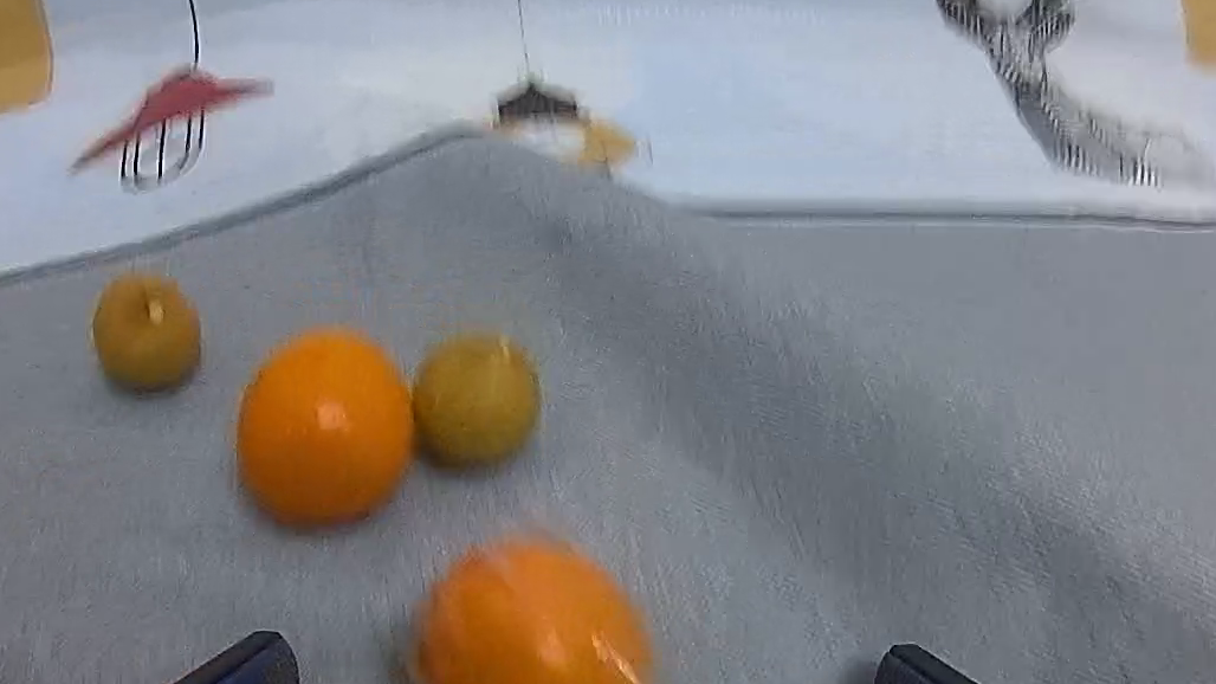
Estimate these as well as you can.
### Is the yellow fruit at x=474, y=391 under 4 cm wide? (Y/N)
Y

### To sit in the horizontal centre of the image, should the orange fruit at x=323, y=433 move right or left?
right

